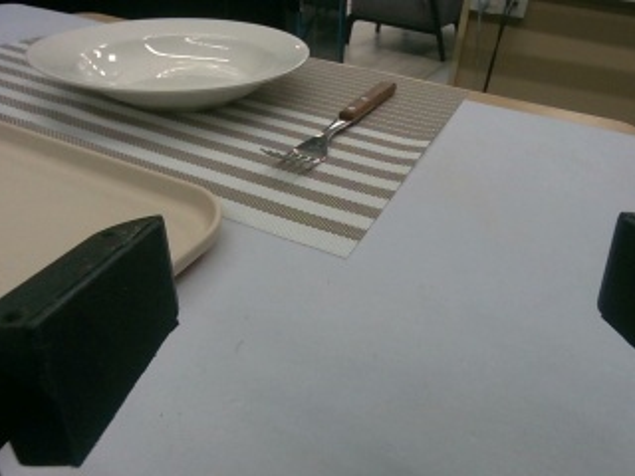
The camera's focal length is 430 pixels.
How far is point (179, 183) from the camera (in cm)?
22.8
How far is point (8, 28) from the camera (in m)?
0.490
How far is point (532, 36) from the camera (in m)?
1.368
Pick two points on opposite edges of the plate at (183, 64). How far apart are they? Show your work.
Actual size ≈ 18.5 cm
Opposite edges: (30, 65), (300, 65)
Apparent size = 300 − 30 = 270 px
